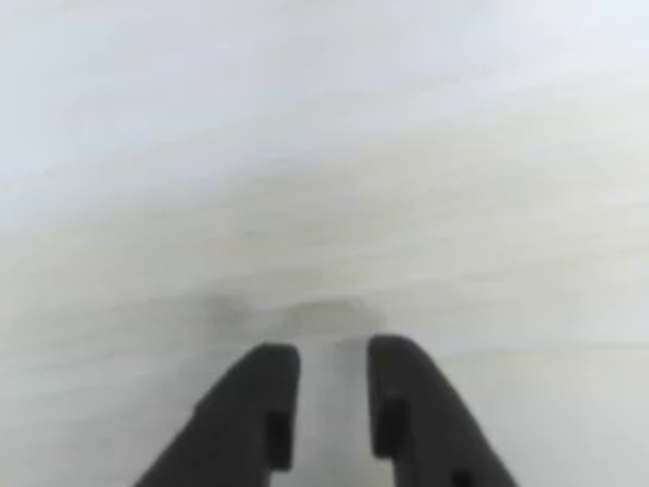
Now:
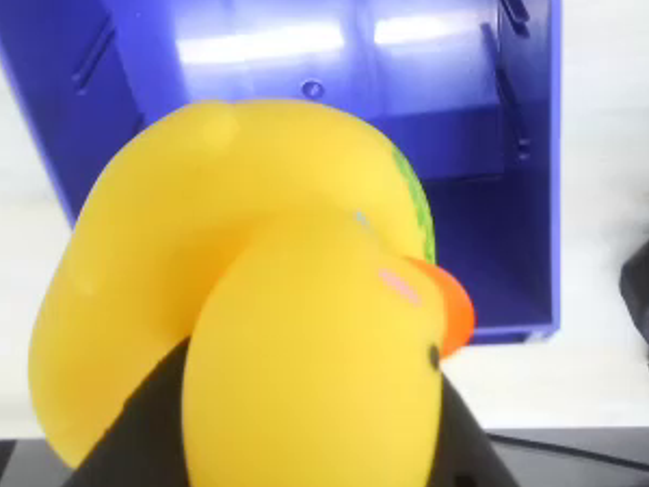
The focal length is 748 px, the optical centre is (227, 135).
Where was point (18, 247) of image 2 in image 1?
out of view
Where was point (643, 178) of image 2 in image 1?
out of view
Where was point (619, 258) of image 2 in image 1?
out of view
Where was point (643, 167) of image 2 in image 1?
out of view
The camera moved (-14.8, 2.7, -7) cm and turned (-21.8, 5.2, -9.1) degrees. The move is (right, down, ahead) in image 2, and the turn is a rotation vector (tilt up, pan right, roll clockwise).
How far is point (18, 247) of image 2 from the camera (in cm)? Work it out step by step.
In image 1: out of view, so can't triangulate
Depth ≈ 28.4 cm
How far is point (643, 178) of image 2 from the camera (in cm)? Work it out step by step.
In image 1: out of view, so can't triangulate
Depth ≈ 22.6 cm
